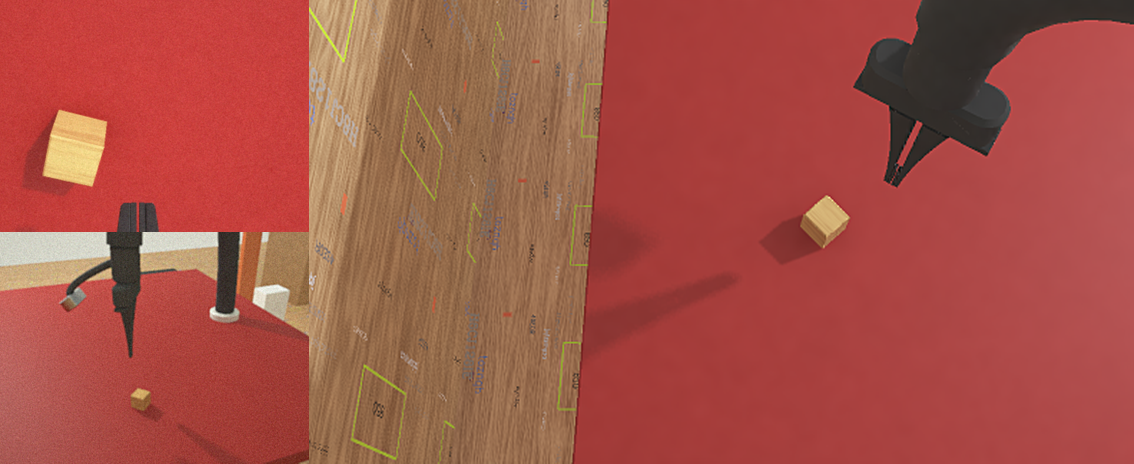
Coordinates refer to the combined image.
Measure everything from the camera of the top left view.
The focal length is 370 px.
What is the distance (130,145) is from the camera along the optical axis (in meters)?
0.232

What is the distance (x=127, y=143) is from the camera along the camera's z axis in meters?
0.231

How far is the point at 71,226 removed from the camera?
264 mm

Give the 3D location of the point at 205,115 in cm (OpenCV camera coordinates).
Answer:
(3.1, 0.0, 22.4)

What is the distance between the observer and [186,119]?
224 millimetres

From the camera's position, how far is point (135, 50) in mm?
202

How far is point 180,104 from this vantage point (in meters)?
0.219

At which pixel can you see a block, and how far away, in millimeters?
[74,148], 197 millimeters

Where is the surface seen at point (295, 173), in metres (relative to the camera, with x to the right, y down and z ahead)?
(0.094, 0.039, 0.249)

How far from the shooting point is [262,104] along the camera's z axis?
0.222 meters

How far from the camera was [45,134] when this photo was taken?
22.5 centimetres
